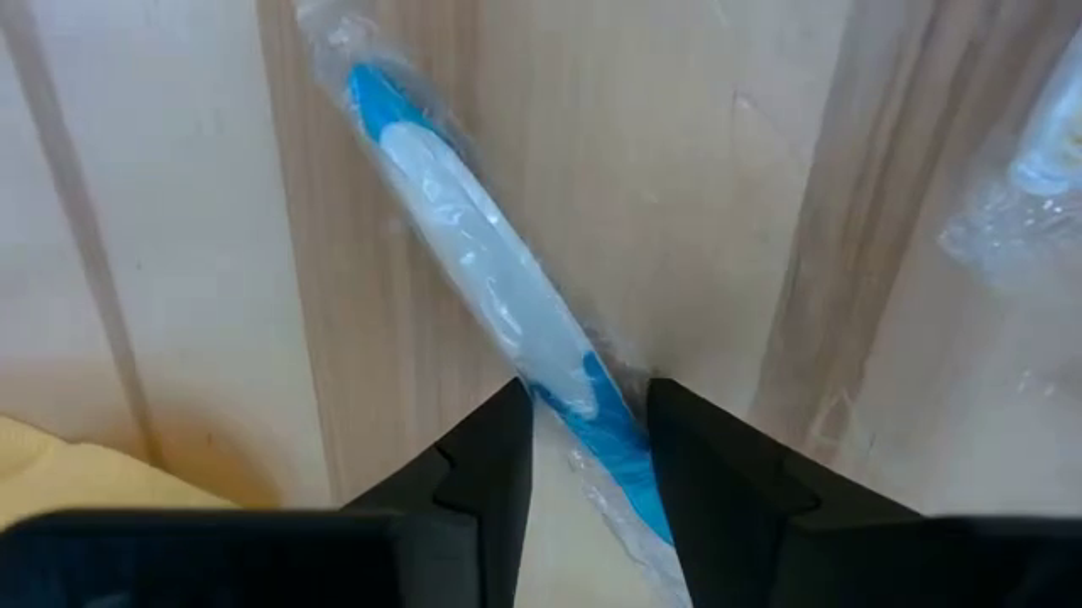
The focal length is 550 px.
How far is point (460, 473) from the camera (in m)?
0.067
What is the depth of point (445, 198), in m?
0.083
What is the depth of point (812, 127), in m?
0.078
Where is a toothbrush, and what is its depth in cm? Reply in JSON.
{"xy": [513, 298], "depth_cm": 8.9}
